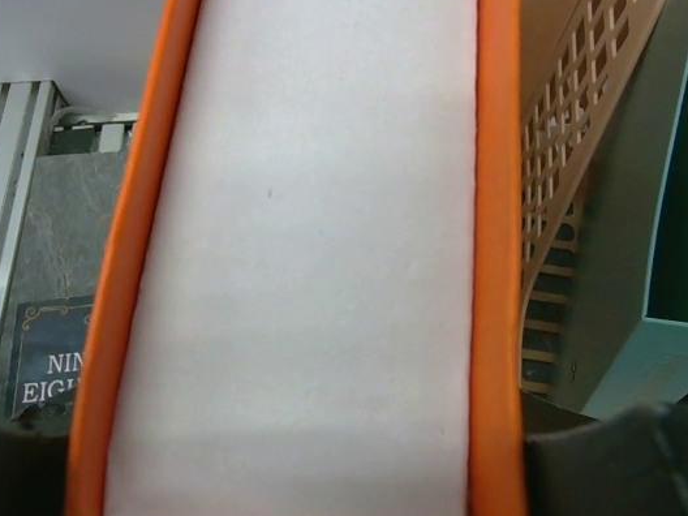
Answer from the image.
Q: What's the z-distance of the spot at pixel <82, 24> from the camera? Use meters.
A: About 0.469 meters.
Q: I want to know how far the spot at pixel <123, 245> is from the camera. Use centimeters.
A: About 7.5 centimeters.
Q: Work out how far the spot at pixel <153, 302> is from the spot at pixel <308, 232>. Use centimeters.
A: About 2.3 centimeters.
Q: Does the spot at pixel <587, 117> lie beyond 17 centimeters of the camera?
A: Yes.
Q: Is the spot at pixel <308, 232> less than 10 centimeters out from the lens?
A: Yes.
